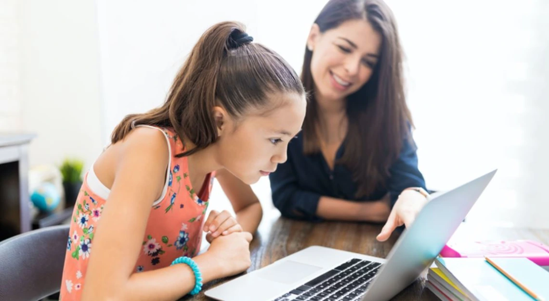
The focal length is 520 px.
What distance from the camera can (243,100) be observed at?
96 centimetres

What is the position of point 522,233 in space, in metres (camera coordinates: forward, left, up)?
(1.22, -0.58, -0.20)

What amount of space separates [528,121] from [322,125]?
1.14m

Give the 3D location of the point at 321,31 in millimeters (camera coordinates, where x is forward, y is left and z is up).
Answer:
(1464, -132, 334)

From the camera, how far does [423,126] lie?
2.22 meters

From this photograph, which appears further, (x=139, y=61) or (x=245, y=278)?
(x=139, y=61)

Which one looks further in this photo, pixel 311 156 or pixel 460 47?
pixel 460 47

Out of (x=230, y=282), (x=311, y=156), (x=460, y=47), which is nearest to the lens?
(x=230, y=282)

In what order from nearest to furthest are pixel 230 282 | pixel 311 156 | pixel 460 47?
pixel 230 282 → pixel 311 156 → pixel 460 47

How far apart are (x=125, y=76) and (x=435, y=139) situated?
144cm

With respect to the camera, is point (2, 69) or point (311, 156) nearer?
point (311, 156)

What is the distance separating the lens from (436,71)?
2180 mm

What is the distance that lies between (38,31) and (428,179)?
6.54 ft

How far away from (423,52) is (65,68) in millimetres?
1702

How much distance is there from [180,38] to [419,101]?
3.59 feet

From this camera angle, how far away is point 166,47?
239 cm

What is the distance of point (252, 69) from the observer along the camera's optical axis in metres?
0.96

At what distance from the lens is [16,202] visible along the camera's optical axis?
193 cm

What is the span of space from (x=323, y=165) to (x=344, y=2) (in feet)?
1.49

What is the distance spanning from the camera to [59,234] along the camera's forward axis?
1064 millimetres

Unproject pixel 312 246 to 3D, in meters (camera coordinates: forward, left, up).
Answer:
(1.09, -0.08, -0.20)

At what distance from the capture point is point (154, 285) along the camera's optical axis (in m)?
0.81

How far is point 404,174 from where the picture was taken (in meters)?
1.38
